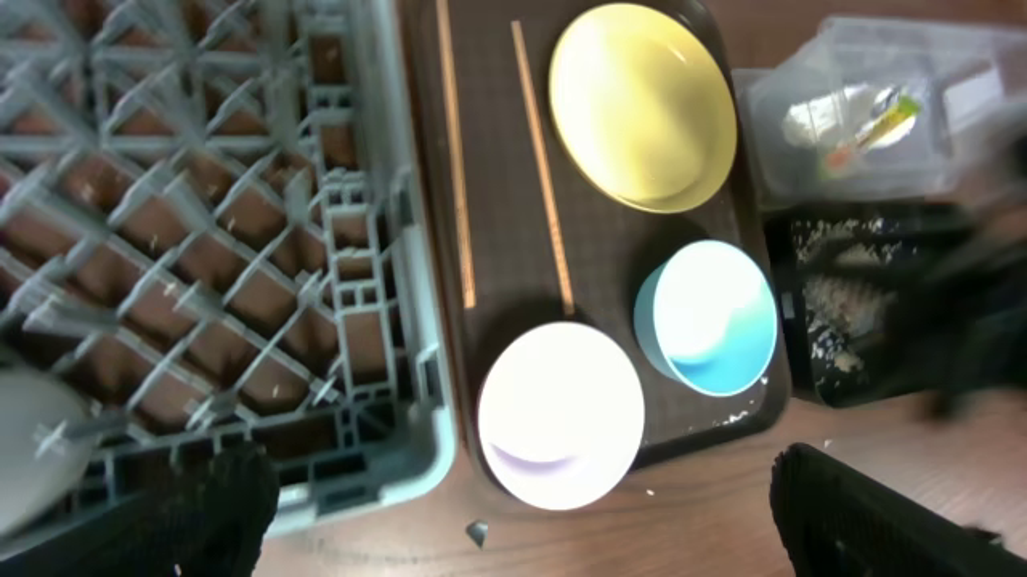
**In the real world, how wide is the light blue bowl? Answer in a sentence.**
Measured across, the light blue bowl comes to 12.1 centimeters.

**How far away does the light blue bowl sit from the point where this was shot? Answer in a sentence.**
The camera sees the light blue bowl at a depth of 42.2 centimeters.

